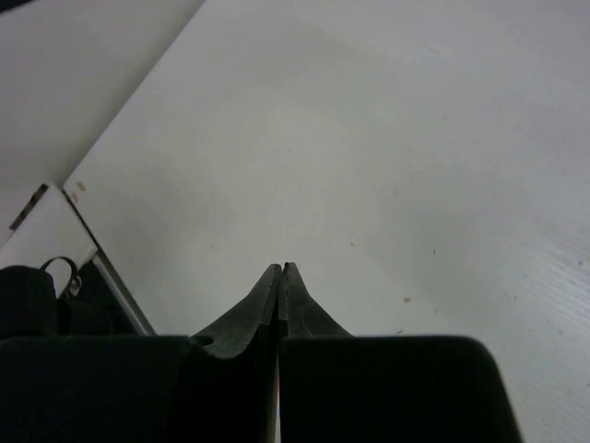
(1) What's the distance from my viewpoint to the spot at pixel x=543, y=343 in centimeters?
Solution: 25.2 centimeters
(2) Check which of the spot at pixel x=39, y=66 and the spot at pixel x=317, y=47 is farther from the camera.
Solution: the spot at pixel x=39, y=66
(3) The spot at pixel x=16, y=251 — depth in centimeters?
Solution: 57.4 centimeters
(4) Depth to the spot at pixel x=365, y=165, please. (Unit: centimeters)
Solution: 35.7 centimeters
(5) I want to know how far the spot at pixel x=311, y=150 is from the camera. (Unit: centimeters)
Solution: 39.2 centimeters
